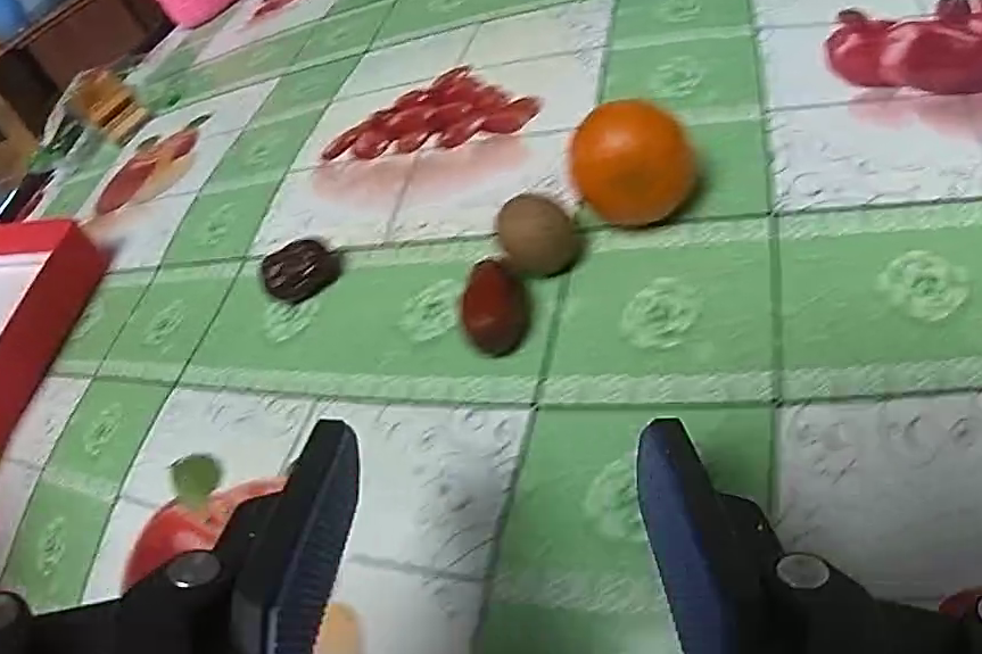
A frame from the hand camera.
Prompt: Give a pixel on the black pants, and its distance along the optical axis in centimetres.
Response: Not visible

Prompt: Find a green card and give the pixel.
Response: Green card not visible

Prompt: Measure the width of the greenish-brown fruit from the image.
Response: 2.5 centimetres

Prompt: Is a red fruit visible?
Response: Yes

Prompt: Where in the image do you see a dark wrinkled fruit, and how far from the camera (in centimetres)?
Response: column 298, row 272, 22.5 centimetres

